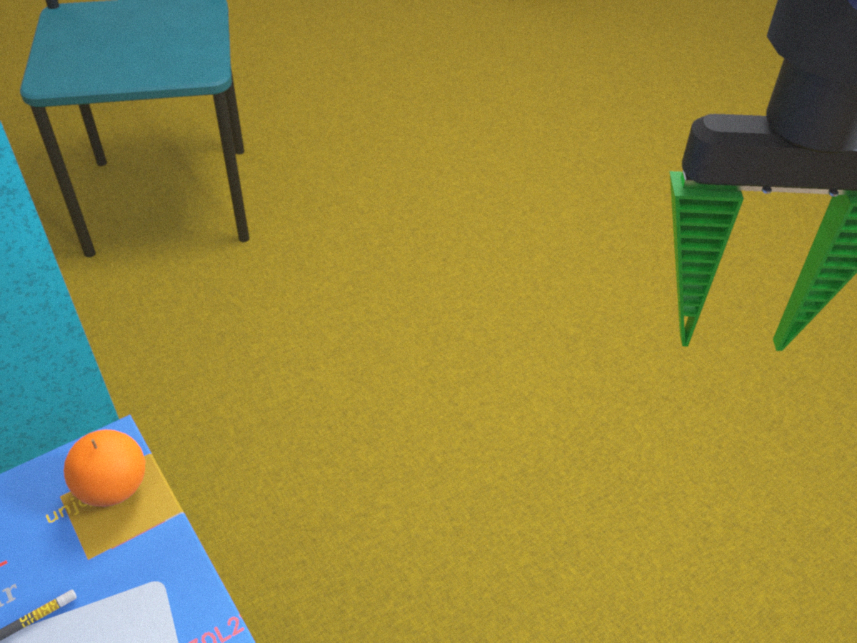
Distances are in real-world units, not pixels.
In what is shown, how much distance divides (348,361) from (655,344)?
708mm

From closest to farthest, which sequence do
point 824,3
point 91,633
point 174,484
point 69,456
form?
point 824,3, point 91,633, point 69,456, point 174,484

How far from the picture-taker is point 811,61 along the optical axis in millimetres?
368

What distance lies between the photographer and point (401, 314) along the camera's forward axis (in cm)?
200.7

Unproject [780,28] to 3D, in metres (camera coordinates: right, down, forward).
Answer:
(0.157, -0.131, 0.379)

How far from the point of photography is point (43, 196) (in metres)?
2.272

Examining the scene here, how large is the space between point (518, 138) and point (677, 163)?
465 millimetres

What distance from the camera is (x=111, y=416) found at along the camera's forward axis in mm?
1113

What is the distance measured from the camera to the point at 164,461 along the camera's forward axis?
171.1 cm

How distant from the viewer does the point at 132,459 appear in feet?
2.246

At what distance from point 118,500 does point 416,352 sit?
126.3 cm

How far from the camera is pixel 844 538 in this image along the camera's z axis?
1632 millimetres

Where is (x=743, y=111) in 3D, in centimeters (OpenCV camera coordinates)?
(98.2, -65.3, 264.3)

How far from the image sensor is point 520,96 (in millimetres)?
2668

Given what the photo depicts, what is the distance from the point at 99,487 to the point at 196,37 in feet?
5.038

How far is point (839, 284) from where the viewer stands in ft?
1.603

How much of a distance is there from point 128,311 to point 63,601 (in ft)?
4.708

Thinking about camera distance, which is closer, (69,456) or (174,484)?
(69,456)

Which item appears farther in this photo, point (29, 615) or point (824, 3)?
point (29, 615)

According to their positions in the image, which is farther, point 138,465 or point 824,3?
point 138,465

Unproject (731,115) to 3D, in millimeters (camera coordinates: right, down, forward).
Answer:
(153, -104, 427)

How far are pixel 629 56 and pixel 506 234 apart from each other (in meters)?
1.036

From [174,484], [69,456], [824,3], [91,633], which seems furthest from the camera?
[174,484]
